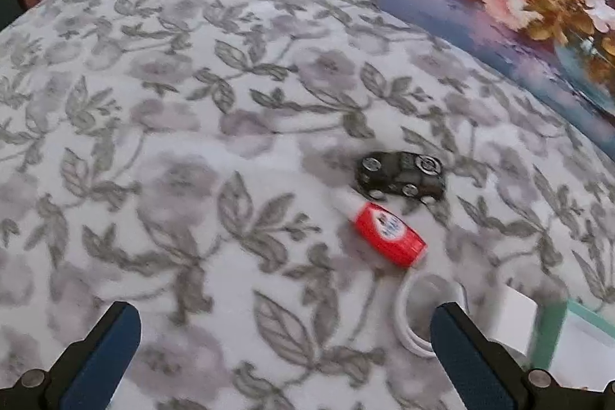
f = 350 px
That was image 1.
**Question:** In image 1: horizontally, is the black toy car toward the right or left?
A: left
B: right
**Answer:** B

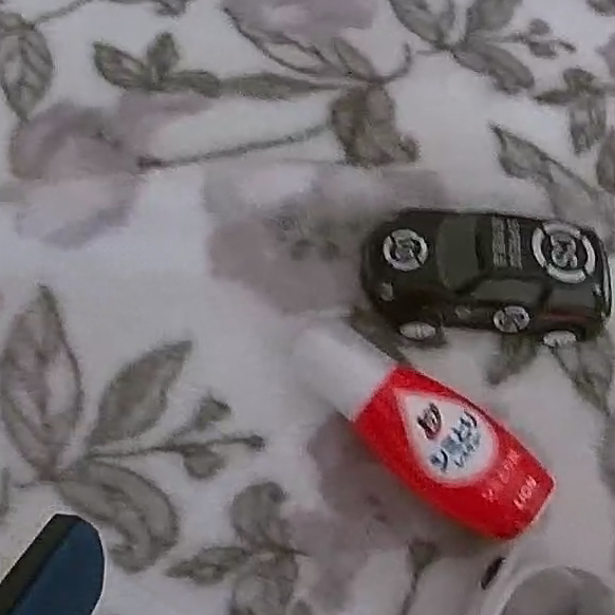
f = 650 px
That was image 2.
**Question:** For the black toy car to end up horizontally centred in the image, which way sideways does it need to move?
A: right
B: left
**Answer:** B

